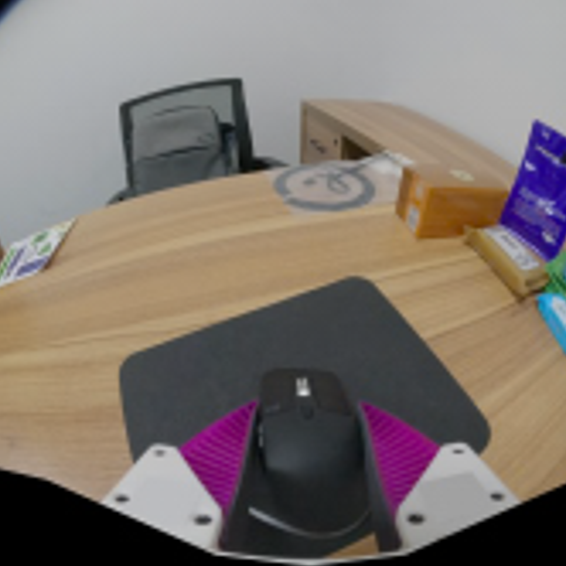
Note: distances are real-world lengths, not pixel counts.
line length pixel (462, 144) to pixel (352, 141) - 35.2 cm
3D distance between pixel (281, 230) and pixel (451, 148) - 65.5 cm
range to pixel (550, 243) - 30.8 cm
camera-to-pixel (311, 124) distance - 105.9 cm
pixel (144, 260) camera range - 33.4 cm
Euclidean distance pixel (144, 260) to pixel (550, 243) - 56.8 cm
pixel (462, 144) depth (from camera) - 73.3 cm
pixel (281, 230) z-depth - 36.8 cm
